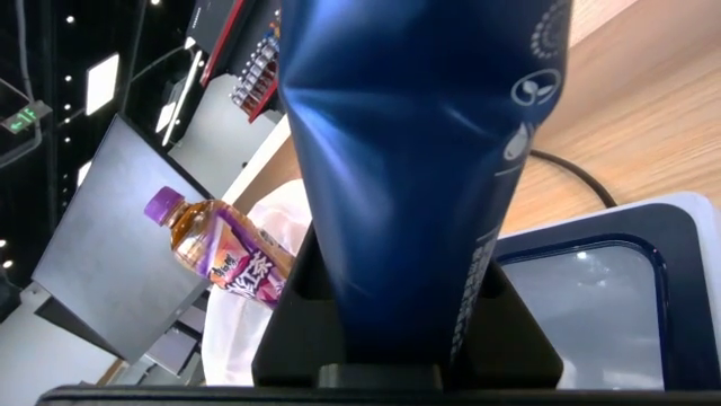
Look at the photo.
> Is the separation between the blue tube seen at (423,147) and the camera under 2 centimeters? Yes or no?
No
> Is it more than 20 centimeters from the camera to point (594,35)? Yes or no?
Yes
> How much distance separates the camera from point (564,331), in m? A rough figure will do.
0.12 meters
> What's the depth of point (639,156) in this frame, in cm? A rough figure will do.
22 centimeters
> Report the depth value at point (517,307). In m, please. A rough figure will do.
0.08 meters
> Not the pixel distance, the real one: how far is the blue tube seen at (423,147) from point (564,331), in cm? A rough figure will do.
11 centimeters
